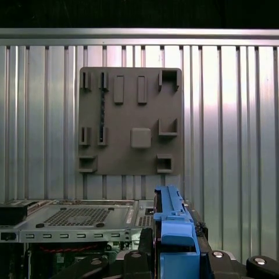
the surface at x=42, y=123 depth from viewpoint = 0.48 meters
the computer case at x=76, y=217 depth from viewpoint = 0.35 meters
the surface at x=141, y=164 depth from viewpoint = 0.46 meters
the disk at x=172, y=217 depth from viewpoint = 0.13 meters
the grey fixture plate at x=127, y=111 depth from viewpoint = 0.46 meters
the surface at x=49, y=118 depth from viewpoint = 0.48 meters
